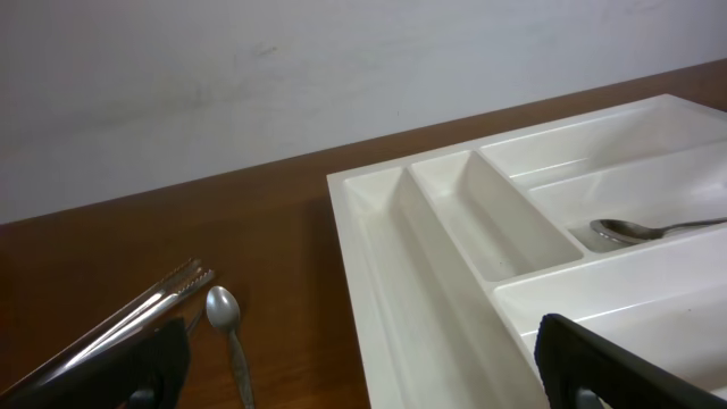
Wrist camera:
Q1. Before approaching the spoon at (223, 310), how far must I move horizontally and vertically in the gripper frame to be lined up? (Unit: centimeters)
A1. 12.3 cm left, then 15.2 cm down

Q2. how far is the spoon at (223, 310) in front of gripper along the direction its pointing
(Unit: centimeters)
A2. 17.7 cm

